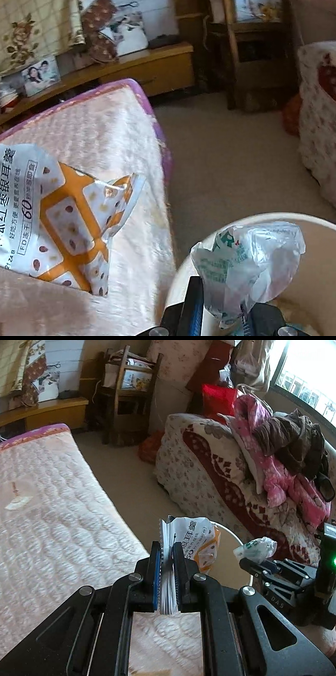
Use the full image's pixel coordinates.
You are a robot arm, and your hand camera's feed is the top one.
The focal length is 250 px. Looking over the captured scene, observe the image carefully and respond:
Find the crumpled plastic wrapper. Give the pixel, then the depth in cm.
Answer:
[247, 258], 8.8 cm

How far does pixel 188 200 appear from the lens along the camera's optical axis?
0.905 metres

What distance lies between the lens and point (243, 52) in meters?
1.242

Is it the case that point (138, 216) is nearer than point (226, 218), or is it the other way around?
point (138, 216)

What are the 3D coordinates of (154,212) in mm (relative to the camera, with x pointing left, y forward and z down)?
(26, 464, 81)

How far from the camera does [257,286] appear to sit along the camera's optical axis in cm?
8.3

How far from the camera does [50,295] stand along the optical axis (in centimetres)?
19.4

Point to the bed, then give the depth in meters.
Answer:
[58,323], 0.170 meters

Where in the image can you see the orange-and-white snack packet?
(49, 217)

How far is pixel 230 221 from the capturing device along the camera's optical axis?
786mm

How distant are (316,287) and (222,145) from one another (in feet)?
2.844

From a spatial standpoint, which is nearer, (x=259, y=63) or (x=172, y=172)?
(x=172, y=172)

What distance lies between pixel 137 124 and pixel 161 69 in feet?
3.070

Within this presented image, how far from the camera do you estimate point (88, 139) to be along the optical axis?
1.438 feet

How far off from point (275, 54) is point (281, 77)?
169 mm

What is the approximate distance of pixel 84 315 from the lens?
0.564 feet

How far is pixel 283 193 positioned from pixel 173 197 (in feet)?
1.305

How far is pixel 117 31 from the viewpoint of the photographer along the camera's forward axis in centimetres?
146.6

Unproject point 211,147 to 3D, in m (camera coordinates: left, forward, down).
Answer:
(-0.192, 1.143, -0.095)

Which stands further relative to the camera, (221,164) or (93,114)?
(221,164)
